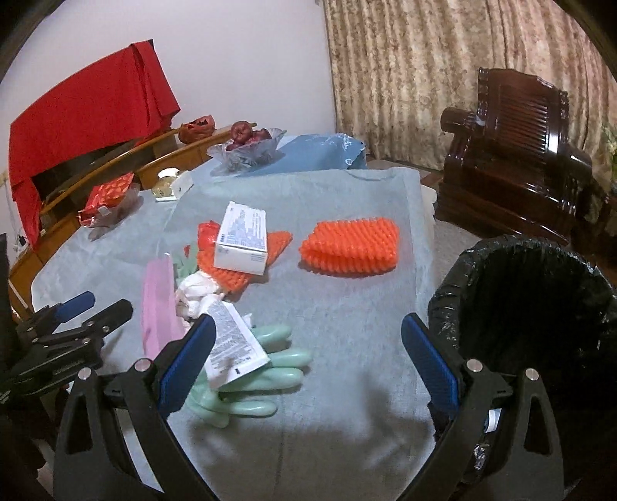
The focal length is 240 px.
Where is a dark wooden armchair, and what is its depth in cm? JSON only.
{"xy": [489, 157], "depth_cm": 102.3}
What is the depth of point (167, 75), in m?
1.087
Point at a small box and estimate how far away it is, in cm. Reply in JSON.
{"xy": [241, 247], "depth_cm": 23.7}
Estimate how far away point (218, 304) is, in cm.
21.6
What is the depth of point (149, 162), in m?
1.132
